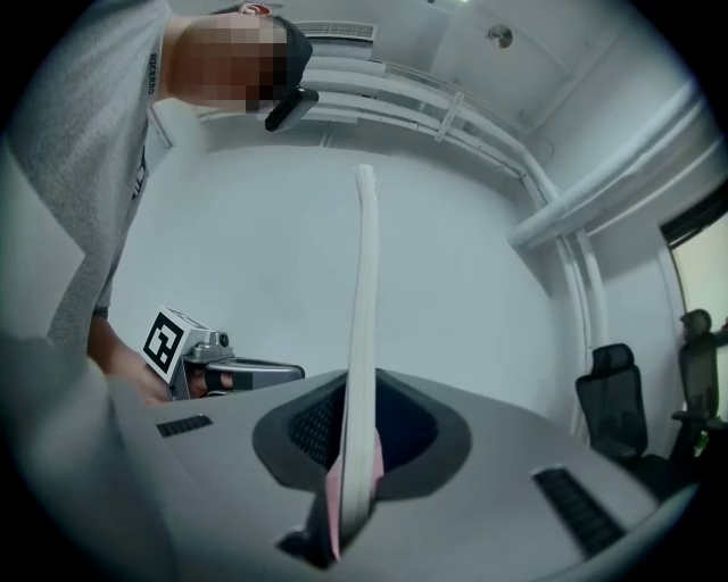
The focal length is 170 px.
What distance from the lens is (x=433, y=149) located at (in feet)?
3.963

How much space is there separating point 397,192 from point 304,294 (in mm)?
832

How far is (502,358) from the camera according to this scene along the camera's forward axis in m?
0.840

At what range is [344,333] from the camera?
74.0 cm

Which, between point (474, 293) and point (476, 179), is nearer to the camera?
point (474, 293)

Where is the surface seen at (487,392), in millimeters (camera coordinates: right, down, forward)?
(720, 628, 786)

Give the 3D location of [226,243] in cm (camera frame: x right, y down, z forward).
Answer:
(-71.8, -22.2, 73.4)

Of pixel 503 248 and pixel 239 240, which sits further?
pixel 503 248

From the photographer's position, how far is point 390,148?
112.0 cm

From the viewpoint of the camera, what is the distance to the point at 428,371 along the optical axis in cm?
76.5

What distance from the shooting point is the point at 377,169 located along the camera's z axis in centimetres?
102.5

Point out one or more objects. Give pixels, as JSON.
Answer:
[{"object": "notebook", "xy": [365, 331]}]

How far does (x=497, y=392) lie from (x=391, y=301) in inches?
35.13

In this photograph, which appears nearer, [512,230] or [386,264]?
[386,264]

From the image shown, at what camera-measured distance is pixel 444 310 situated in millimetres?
853

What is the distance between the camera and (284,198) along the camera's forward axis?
0.859m

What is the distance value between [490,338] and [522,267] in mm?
671

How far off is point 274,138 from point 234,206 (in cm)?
73.7
